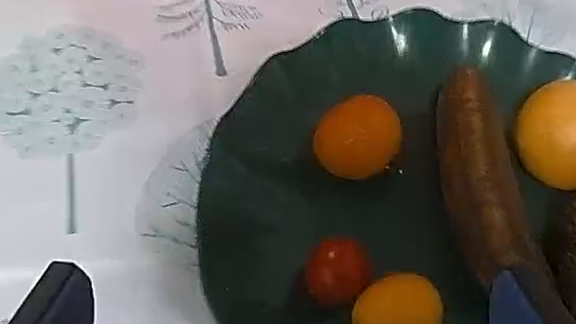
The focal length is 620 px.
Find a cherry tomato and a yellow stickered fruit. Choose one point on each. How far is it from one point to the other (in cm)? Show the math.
Cherry tomato: pixel (336, 269), depth ≈ 23.9 cm
Yellow stickered fruit: pixel (566, 131), depth ≈ 26.6 cm
Difference across the image ≈ 12.3 cm
Depth difference = 26.6 - 23.9 = 2.7 cm
Distance = √(difference across the image² + depth difference²) = √(12.3² + 2.7²) = 12.6 cm
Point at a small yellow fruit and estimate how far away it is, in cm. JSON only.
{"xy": [396, 312], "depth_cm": 22.5}
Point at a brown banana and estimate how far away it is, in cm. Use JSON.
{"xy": [477, 180], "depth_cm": 25.0}
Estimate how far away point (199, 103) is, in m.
0.311
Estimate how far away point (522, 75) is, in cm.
32.0
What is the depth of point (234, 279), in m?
0.239
